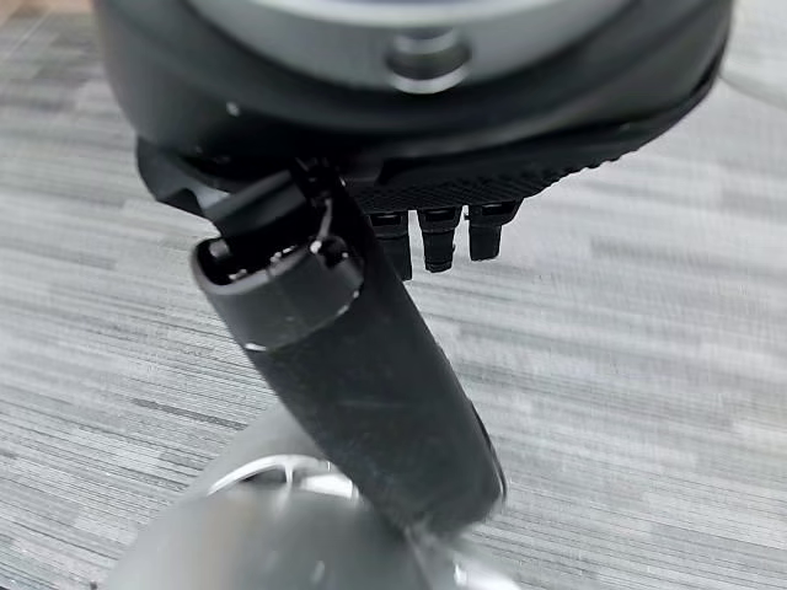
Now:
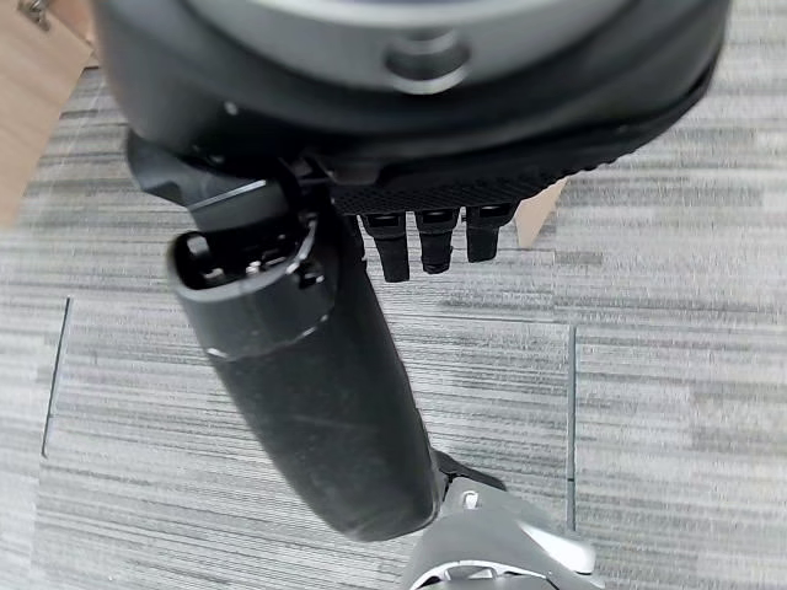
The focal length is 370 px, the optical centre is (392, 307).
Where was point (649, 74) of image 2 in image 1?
on the gripper
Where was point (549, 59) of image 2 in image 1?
on the gripper
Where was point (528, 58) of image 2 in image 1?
on the gripper
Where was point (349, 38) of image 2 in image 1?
on the gripper
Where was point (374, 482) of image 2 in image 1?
on the gripper
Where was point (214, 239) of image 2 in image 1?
on the gripper
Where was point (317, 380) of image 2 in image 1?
on the gripper
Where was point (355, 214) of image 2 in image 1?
on the gripper
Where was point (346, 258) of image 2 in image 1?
on the gripper
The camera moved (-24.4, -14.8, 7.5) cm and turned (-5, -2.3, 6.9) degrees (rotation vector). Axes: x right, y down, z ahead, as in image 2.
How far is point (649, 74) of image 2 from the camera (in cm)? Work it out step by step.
Same point in image 1: it moves with the camera, so can't triangulate
Estimated depth ≈ 4.7 cm
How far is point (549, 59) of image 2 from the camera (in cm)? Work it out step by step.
Same point in image 1: it moves with the camera, so can't triangulate
Estimated depth ≈ 4.2 cm
